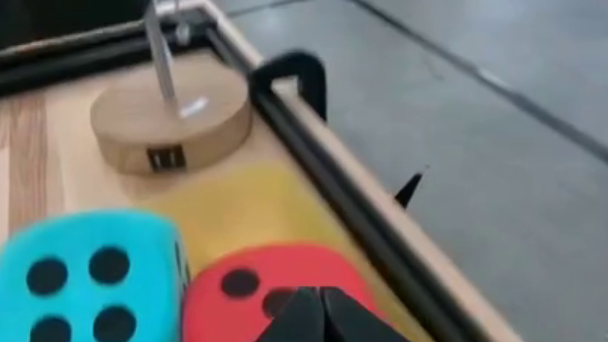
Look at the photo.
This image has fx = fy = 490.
**To slide the red die near (239, 293) toward the cyan die near (88, 271), which way should I push it, right or left, from the camera's view?**
left

**Were this image turned on its side clockwise, would the red die near (239, 293) be shown above or below the cyan die near (88, 271)?**
below

